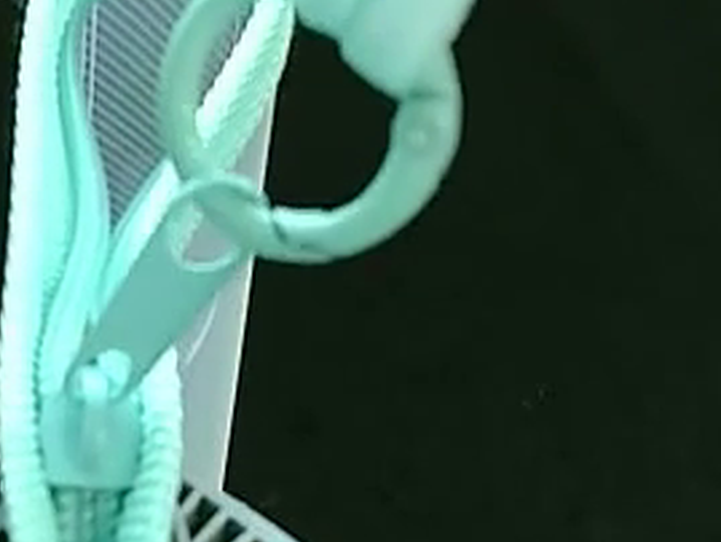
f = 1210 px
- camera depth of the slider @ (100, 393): 127 millimeters
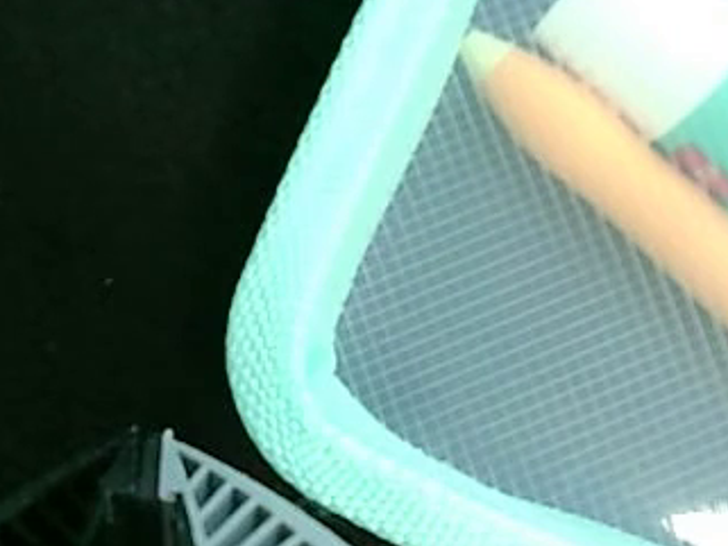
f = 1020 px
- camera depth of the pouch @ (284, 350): 142 millimeters
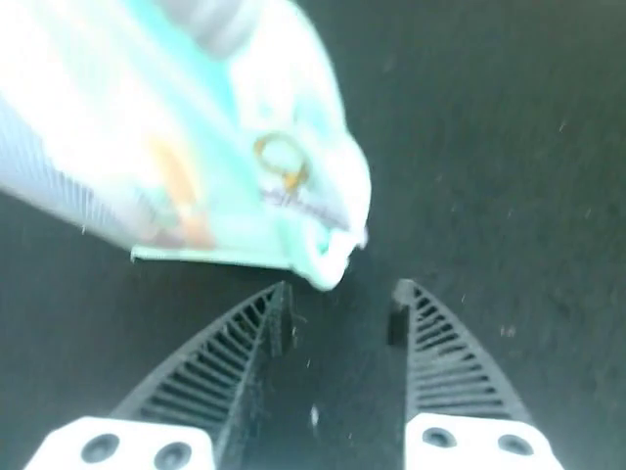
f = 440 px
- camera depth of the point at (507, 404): 85 millimeters
